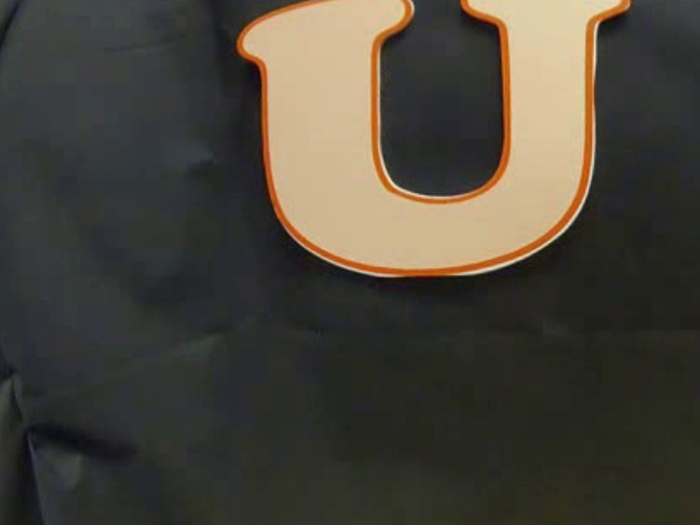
Which is further off, the spot at pixel 346,382 or the spot at pixel 637,129?
[A] the spot at pixel 346,382
[B] the spot at pixel 637,129
A
In this picture, how far from the camera is the spot at pixel 498,392?
[A] 48cm
[B] 28cm
A
Give me the depth of the spot at pixel 468,418.
[A] 87cm
[B] 49cm
B
Guess how far the spot at pixel 392,50 is from the lens.
[A] 45cm
[B] 28cm
[C] 18cm
[D] 71cm
A
Tell me if the spot at pixel 457,74 is nearer to the camera than 110cm.
[A] Yes
[B] No
A
Find the distance between the spot at pixel 298,204 and the camera.
[A] 49cm
[B] 431cm
[C] 101cm
[D] 209cm
A
So how far is the spot at pixel 392,50 from the spot at pixel 457,74?
[A] 4cm
[B] 6cm
B
